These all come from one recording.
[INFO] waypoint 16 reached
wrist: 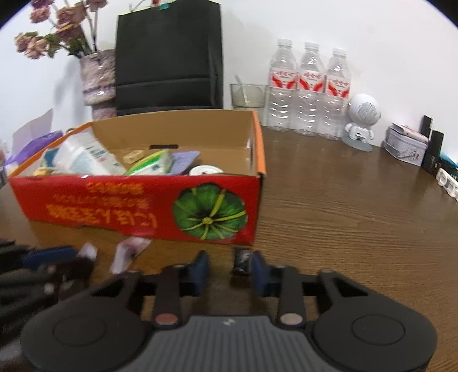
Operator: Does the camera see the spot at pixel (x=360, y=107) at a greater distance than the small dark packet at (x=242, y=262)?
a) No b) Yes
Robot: b
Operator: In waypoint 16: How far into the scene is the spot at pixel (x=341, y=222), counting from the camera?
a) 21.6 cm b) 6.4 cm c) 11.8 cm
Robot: a
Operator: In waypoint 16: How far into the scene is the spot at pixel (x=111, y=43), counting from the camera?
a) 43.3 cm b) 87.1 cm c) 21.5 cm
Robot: a
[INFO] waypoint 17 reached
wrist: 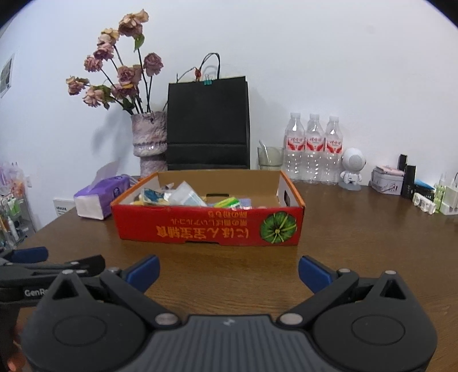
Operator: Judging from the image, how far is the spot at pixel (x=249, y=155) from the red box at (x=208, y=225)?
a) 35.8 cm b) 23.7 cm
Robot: a
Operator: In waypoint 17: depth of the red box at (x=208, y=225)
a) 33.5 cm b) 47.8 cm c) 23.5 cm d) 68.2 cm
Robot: a
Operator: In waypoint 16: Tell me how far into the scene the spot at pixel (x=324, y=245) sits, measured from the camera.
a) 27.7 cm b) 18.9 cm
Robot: b
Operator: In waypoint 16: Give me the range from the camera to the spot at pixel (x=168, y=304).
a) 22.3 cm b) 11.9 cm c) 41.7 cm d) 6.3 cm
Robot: d
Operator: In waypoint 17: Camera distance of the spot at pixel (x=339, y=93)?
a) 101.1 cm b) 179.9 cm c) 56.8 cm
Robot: c
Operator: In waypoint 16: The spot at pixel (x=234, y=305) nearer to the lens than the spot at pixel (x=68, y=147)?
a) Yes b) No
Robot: a
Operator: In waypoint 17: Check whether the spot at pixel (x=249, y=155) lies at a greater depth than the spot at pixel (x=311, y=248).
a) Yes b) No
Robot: a
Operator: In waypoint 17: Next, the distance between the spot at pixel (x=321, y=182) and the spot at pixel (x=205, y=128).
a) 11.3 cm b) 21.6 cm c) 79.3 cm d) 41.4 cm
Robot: d
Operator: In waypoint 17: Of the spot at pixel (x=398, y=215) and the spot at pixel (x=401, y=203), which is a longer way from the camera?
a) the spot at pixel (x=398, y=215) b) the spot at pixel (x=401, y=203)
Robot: b
